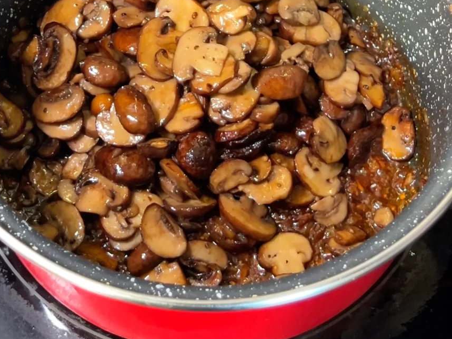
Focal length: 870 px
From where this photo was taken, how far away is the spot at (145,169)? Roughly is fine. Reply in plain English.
Judging by eye, the spot at (145,169) is 38 centimetres from the camera.
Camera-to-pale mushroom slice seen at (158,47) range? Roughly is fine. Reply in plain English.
The distance between the camera and the pale mushroom slice seen at (158,47) comes out to 40 centimetres.
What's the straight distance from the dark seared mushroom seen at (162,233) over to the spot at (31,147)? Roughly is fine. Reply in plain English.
The segment joining the dark seared mushroom seen at (162,233) and the spot at (31,147) has a length of 8 centimetres.
